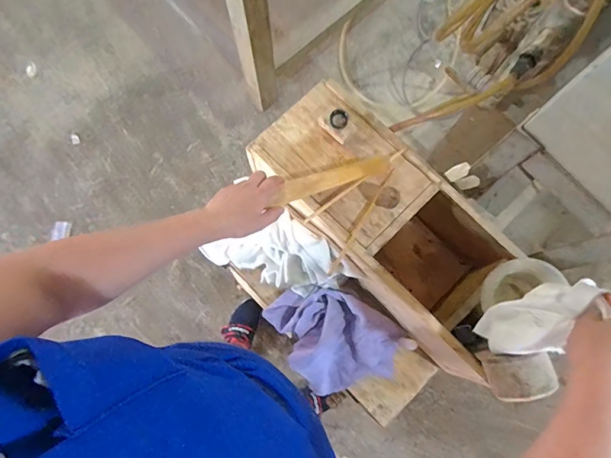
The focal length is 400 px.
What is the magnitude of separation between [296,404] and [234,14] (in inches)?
37.58

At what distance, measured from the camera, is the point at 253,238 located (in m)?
0.752

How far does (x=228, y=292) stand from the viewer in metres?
1.335

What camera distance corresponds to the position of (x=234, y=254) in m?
0.765

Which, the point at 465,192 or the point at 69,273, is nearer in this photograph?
the point at 69,273

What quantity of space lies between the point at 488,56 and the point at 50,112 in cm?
147.9

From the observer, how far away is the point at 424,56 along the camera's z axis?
1585 millimetres

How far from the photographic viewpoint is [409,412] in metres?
1.274

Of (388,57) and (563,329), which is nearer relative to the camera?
(563,329)

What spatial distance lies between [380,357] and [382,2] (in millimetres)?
1398

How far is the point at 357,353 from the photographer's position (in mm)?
728

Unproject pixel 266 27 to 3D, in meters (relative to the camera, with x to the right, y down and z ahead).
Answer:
(-0.104, -0.542, 1.068)

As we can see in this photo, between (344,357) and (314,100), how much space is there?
1.545ft

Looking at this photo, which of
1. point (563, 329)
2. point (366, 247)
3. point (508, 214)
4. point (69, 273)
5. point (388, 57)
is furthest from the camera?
point (388, 57)

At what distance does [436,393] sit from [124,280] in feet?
3.729

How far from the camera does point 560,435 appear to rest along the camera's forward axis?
332mm

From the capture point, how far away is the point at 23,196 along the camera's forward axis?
4.408 ft

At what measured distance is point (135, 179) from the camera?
142.7 centimetres

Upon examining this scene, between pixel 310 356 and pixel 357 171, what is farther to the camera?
pixel 310 356

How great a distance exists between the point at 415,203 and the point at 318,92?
24.9 centimetres

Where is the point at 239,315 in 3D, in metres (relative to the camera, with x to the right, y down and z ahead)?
(-0.216, 0.282, 1.298)

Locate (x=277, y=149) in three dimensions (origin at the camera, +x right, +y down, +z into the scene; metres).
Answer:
(-0.047, -0.132, 0.659)

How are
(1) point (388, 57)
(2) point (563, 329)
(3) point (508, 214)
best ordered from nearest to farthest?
(2) point (563, 329) < (3) point (508, 214) < (1) point (388, 57)
